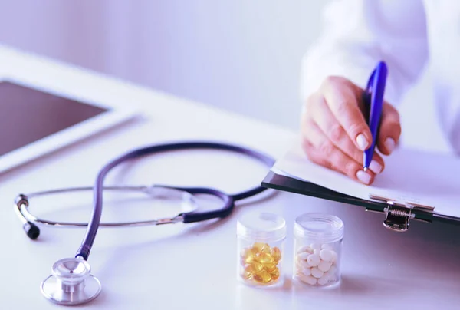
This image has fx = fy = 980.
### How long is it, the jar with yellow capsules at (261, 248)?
6 centimetres

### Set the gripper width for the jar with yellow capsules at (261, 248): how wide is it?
4 centimetres

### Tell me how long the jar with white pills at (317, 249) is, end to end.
6 centimetres

